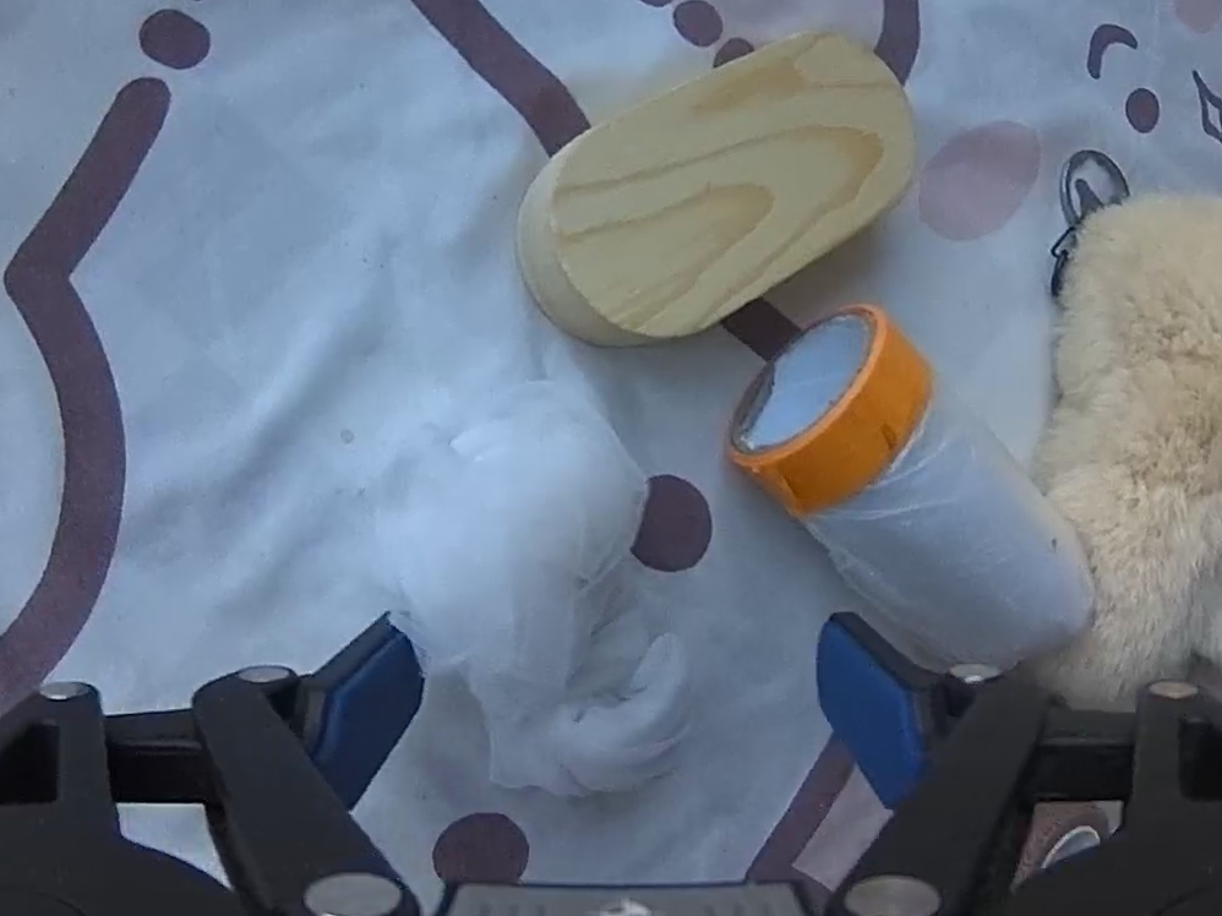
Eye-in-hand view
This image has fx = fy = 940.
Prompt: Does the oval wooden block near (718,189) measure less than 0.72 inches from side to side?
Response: no

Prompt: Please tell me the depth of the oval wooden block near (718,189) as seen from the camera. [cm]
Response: 18.0

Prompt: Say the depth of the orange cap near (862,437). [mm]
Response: 171

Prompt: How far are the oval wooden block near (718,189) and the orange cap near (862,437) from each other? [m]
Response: 0.056

